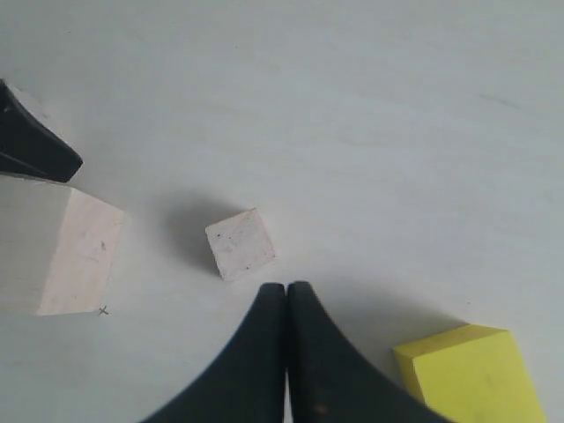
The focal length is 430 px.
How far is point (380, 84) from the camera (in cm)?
36.2
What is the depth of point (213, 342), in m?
0.320
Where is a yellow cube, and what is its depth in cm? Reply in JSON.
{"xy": [467, 372], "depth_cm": 25.2}
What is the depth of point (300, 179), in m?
0.345
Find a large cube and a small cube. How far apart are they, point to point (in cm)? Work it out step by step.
Large cube: at (59, 233), depth: about 26.3 cm
Small cube: at (240, 240), depth: about 29.6 cm
Gap in the image plane: about 10.6 cm
Depth gap = 29.6 - 26.3 = 3.3 cm
Straight-line distance = sqrt(gap in the image plane^2 + depth gap^2) = sqrt(10.6^2 + 3.3^2) = 11.1 cm
